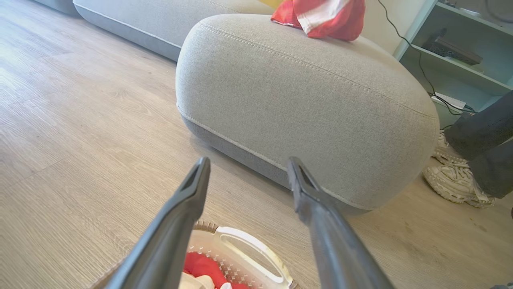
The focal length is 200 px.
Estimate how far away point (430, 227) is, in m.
0.57
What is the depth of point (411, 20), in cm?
116.8
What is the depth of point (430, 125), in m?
0.32
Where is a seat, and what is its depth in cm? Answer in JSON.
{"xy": [300, 100], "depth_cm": 35.8}
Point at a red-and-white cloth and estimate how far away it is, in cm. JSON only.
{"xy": [324, 16], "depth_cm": 38.5}
